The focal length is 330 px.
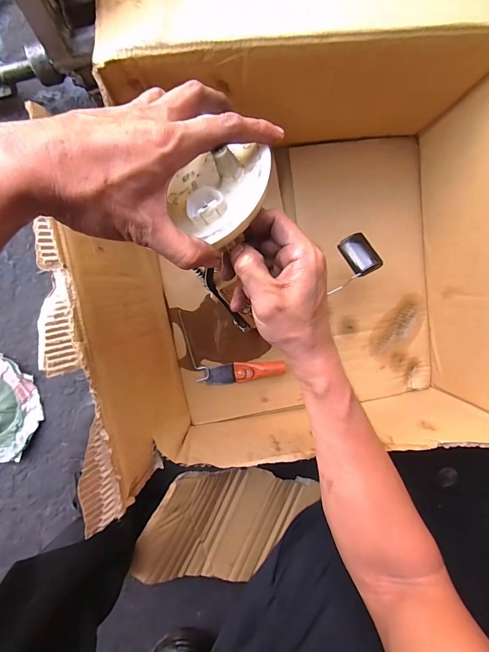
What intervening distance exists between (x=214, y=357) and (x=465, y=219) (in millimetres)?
589

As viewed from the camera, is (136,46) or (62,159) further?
(136,46)

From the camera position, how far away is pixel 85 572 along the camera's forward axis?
29.8cm

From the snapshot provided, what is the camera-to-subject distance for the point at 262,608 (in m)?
0.454

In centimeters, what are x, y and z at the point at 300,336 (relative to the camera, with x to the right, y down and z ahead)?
(4.6, 0.9, 27.1)

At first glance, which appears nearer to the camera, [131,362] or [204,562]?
[131,362]

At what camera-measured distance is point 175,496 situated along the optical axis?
0.440m

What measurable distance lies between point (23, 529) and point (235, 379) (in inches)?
17.22

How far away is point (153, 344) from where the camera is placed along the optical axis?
446mm

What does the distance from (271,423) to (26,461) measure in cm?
40.0

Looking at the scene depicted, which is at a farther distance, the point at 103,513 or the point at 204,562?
the point at 204,562

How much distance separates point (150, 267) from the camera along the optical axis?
18.63 inches

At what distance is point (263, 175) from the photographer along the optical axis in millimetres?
241

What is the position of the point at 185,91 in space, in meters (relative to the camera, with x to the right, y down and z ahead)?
(-0.041, -0.163, 0.229)

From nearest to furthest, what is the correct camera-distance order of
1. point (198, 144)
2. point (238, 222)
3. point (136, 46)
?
point (198, 144), point (238, 222), point (136, 46)

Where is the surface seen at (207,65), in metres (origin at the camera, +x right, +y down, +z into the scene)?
(-0.035, -0.243, 0.308)

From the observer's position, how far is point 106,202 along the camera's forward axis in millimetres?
195

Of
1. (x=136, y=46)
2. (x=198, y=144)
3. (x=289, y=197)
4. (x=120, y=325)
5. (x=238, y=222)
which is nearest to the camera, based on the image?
(x=198, y=144)

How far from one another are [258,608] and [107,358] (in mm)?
419

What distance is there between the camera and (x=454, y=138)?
16.55 inches

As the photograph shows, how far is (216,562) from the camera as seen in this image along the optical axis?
550 mm

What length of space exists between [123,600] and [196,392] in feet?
1.360

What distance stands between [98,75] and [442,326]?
53.9cm
